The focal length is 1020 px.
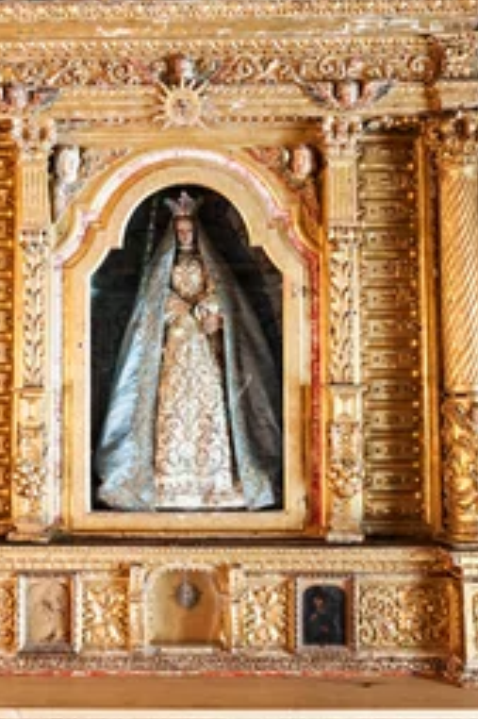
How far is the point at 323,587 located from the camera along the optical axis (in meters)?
4.61

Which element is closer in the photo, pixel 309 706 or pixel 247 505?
pixel 309 706

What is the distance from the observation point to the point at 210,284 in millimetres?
4915

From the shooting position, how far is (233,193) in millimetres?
4879

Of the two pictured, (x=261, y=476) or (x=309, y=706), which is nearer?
(x=309, y=706)

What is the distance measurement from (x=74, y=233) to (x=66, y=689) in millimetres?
2071

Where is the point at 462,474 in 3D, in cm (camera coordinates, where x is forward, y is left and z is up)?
(451, -97, -49)

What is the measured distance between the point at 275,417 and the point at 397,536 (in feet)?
2.56

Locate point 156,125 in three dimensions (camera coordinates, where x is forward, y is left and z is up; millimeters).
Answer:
(4841, 397, 1124)

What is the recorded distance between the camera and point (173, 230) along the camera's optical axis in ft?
16.2

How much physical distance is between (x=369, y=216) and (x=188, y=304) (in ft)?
3.19

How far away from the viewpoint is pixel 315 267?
487cm

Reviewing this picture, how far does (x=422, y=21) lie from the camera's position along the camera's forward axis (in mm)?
4652

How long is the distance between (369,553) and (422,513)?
38 cm

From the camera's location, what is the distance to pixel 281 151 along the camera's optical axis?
489cm

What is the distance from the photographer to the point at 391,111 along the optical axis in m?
4.77

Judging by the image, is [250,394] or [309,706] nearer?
[309,706]

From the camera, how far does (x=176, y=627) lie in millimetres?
4704

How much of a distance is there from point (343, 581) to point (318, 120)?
7.00ft

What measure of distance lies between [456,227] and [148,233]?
1454mm

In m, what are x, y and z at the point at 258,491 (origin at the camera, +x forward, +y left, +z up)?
(4.78, -0.09, -0.61)
